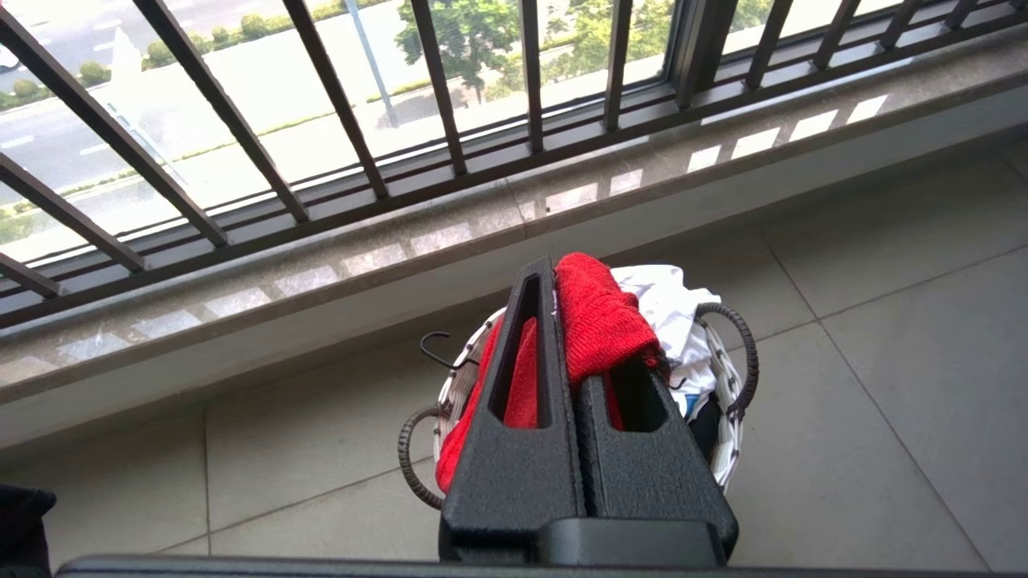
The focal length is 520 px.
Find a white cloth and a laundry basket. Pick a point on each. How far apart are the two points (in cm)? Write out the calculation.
White cloth: at (669, 302), depth ≈ 64.3 cm
Laundry basket: at (715, 426), depth ≈ 61.7 cm
Offset in the image plane ≈ 15.5 cm
Depth offset = 64.3 - 61.7 = 2.6 cm
Total distance = √(offset in the image plane² + depth offset²) = √(15.5² + 2.6²) = 15.7 cm
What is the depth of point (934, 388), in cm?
91.1
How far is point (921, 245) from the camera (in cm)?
103.5
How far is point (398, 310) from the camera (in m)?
0.93
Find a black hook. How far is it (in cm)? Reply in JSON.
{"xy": [437, 334], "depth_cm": 102.0}
